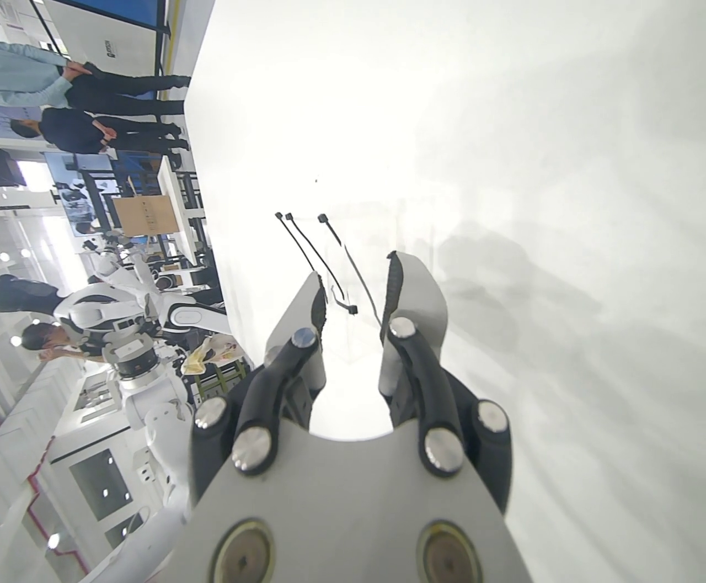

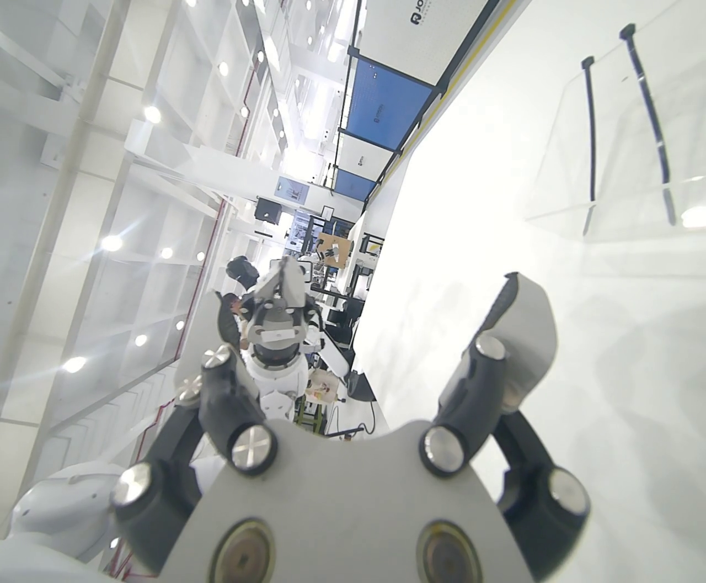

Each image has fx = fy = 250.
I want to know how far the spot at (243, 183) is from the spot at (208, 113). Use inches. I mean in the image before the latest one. 5.4 in
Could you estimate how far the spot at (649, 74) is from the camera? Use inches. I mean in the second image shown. 5.8 in
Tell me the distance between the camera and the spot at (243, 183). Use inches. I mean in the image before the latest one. 13.6 in
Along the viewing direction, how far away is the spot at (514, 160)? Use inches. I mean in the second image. 9.9 in
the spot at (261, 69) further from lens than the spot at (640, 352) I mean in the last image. yes
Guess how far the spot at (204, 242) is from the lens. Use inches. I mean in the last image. 173.0 in
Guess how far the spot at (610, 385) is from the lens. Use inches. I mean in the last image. 4.9 in
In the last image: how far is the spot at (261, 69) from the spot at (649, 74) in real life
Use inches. 223.2 in
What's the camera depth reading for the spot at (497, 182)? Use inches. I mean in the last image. 10.7 in
